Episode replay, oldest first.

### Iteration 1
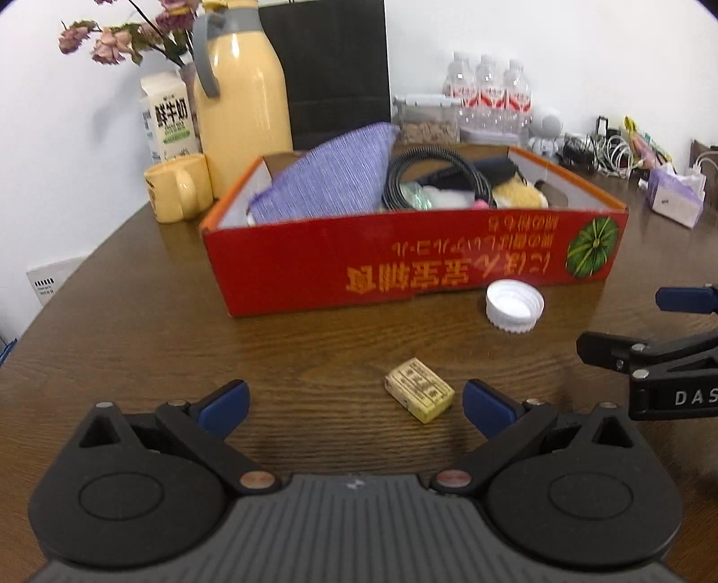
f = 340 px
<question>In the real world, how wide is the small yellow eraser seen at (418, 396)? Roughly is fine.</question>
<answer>about 24 mm</answer>

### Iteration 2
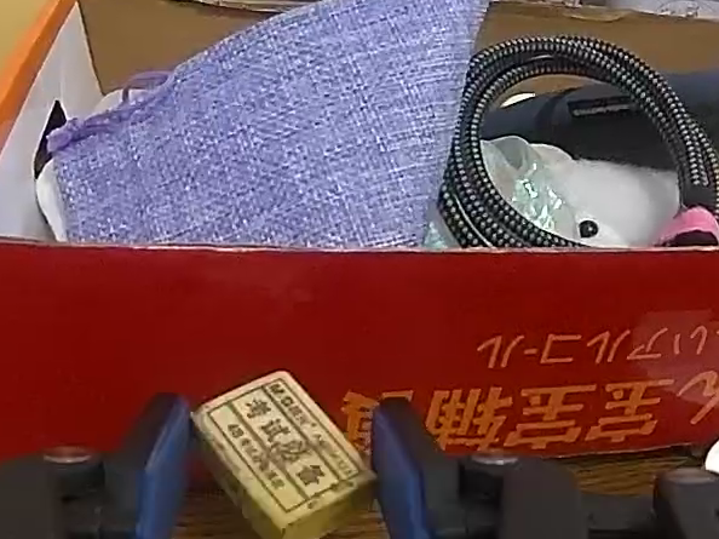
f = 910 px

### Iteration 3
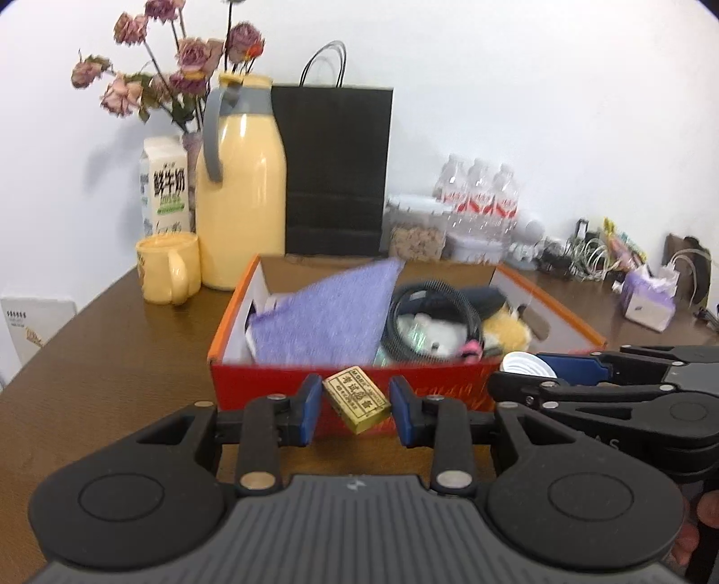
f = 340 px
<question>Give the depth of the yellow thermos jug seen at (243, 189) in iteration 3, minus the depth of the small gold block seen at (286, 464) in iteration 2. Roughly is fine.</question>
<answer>272 mm</answer>
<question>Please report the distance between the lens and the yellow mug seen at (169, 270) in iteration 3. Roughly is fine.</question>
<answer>about 387 mm</answer>
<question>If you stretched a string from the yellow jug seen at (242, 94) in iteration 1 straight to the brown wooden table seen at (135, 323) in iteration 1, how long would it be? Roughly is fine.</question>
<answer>about 328 mm</answer>
